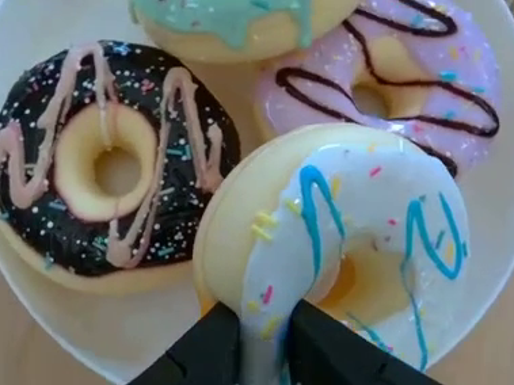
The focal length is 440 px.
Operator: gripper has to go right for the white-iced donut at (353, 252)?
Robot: Yes
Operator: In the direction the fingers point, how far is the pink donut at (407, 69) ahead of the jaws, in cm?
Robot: About 5.4 cm
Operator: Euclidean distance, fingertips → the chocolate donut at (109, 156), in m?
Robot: About 0.066 m
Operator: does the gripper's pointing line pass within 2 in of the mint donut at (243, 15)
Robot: No
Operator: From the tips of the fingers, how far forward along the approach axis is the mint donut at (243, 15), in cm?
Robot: About 3.0 cm
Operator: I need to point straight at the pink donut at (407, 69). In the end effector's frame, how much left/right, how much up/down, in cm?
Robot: 5.4 cm to the right, 6.0 cm up
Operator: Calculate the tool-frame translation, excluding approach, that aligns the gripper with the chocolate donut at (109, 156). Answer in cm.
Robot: 4.0 cm to the left, 3.5 cm up
